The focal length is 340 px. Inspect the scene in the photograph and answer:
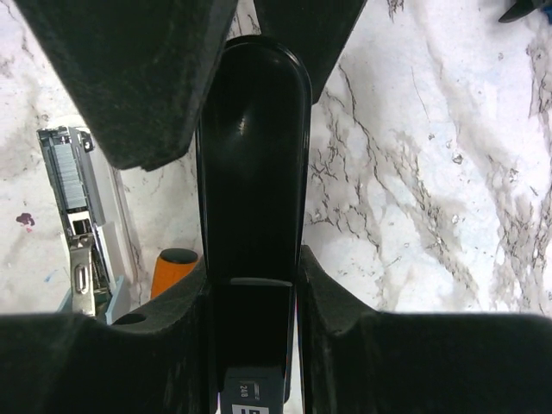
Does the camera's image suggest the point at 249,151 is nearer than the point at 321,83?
Yes

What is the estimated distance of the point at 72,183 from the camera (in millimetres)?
175

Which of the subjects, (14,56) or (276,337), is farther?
(14,56)

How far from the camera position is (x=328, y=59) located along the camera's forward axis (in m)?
0.121

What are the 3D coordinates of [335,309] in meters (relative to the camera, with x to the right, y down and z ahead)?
(0.013, 0.023, 0.078)

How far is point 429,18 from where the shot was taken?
21.8 centimetres

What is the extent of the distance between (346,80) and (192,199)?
123mm

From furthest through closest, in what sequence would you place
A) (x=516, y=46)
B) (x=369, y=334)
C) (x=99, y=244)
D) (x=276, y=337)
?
(x=516, y=46) → (x=99, y=244) → (x=276, y=337) → (x=369, y=334)

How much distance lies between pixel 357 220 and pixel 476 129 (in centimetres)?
10.4

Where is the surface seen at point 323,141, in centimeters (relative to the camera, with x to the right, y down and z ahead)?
(2.9, -4.3, 21.7)

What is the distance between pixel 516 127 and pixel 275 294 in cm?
23.4

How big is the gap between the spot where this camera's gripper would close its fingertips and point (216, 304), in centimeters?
6.1

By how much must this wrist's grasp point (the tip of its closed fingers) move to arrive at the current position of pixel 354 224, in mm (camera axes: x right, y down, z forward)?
(56, -9, 76)

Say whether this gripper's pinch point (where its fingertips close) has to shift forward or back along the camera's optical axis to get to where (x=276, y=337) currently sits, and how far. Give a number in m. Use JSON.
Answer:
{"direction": "back", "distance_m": 0.052}

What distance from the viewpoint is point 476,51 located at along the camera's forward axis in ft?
0.738

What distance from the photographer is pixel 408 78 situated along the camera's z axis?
220 millimetres

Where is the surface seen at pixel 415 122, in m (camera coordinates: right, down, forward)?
(0.091, -0.058, 0.224)

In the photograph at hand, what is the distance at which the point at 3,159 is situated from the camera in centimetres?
19.2

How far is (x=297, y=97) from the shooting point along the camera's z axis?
0.076 meters

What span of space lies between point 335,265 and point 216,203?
0.514 feet

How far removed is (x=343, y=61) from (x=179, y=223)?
0.476ft

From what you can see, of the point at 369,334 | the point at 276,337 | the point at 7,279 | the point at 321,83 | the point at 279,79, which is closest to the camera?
the point at 369,334

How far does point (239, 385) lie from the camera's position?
109 millimetres

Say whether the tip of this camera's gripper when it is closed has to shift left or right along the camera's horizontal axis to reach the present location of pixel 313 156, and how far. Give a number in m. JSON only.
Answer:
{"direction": "right", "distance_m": 0.028}

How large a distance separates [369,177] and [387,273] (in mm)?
68

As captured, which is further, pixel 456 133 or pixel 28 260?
pixel 456 133

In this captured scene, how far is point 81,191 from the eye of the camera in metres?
0.177
